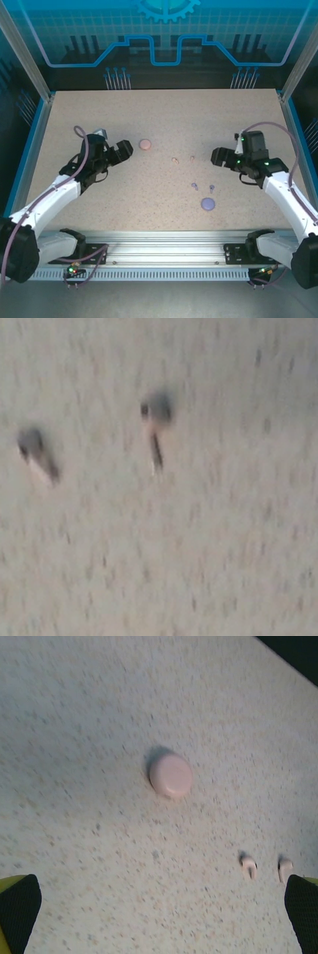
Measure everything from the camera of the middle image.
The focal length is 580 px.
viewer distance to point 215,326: 266 millimetres.
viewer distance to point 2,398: 327 millimetres.
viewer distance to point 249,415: 252 millimetres.
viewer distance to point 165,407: 275 millimetres.
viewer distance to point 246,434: 252 millimetres.
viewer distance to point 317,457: 234 millimetres.
